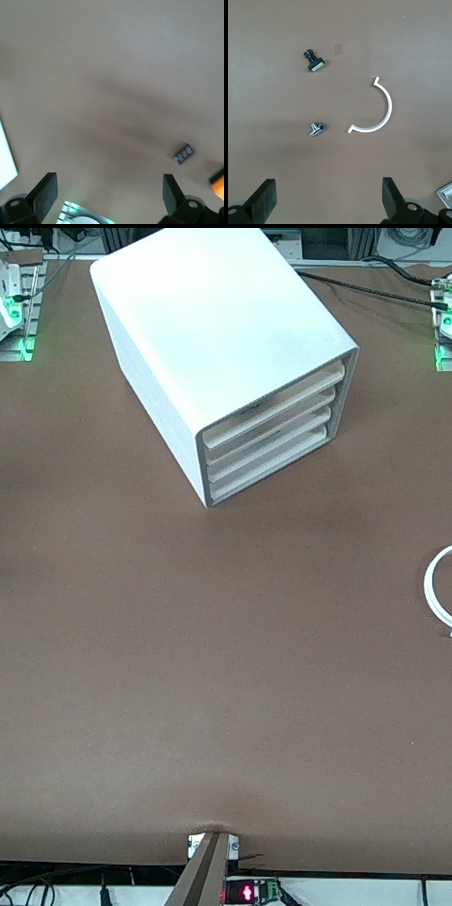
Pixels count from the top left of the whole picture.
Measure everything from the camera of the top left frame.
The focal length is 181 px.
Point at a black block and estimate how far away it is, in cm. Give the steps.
Location: (185, 153)
Opposite edges: (176, 161), (192, 146)
Size in pixels = sqrt((192 - 176)^2 + (161 - 146)^2) = 22 px
Physical size: about 6.3 cm
Distance = focal length * physical size / size in pixels = 181 * 6.3 / 22 = 51.8 cm
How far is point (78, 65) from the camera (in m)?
0.51
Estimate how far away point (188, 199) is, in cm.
11.3
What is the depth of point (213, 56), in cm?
45.5
